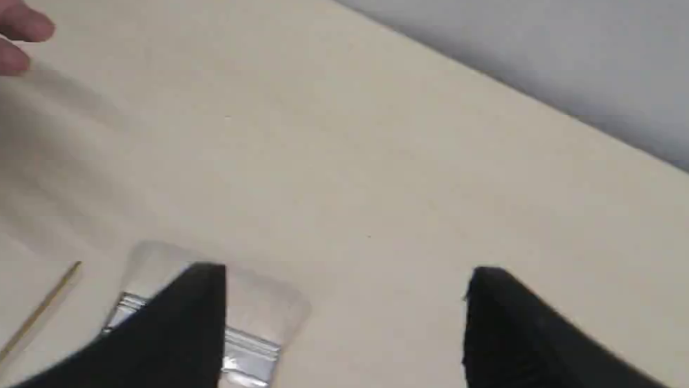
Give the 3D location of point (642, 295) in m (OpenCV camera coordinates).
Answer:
(0.203, 0.069, 0.435)

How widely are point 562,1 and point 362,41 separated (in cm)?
16.8

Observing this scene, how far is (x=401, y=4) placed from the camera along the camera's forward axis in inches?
22.48

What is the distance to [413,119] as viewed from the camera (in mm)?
503

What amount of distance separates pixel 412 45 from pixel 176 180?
10.06 inches

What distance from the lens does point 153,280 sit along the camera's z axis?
37.4 centimetres

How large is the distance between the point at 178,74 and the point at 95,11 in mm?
98

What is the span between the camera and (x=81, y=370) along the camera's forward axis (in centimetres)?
7.7

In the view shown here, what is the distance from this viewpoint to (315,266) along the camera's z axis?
40.2 centimetres

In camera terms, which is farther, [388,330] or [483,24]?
[483,24]

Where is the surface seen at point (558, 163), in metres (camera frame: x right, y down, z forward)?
(0.171, -0.025, 0.502)

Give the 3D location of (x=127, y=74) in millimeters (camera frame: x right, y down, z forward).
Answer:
(-165, -91, 473)

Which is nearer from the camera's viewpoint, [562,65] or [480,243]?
[480,243]

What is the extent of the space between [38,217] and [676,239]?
44.3cm

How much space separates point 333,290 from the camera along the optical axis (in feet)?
1.290

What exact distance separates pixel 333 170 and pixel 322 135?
0.114 ft

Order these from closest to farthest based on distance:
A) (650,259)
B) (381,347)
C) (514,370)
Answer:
(514,370) → (381,347) → (650,259)

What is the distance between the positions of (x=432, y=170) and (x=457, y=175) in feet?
0.062

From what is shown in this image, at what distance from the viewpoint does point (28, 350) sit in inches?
13.28

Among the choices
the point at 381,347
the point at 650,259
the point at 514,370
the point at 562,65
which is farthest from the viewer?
the point at 562,65

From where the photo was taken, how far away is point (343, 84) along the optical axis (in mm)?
513

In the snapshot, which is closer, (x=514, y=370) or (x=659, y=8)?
(x=514, y=370)

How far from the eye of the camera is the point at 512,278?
0.111m
